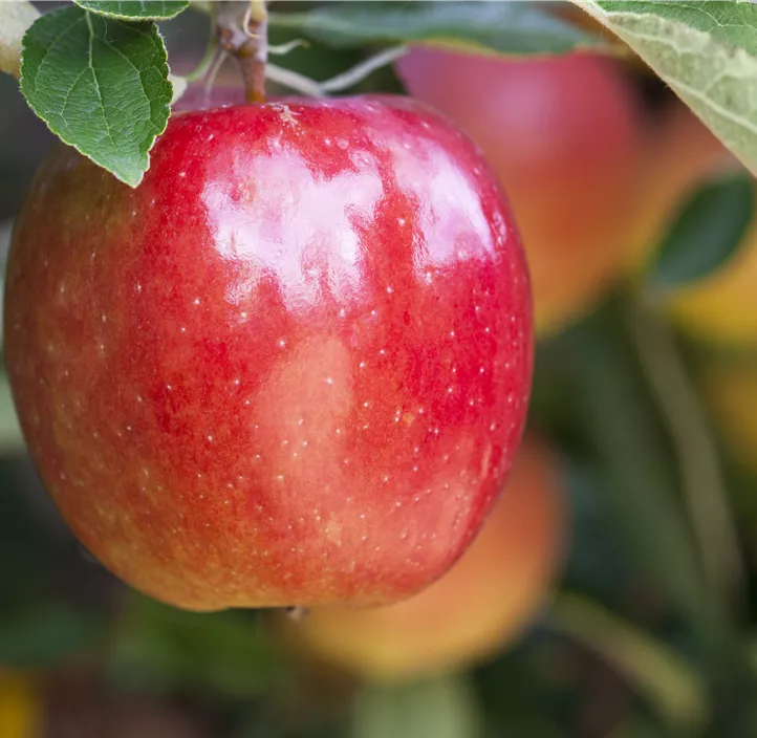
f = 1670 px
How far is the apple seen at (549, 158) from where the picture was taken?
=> around 39.6 centimetres
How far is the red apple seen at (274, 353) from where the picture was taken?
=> around 24.4 centimetres
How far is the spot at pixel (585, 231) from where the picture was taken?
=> around 41.3 centimetres
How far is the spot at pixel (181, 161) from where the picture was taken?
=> around 24.6 centimetres
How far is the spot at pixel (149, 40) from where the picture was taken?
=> around 24.7 centimetres
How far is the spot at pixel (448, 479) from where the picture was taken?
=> around 25.9 centimetres
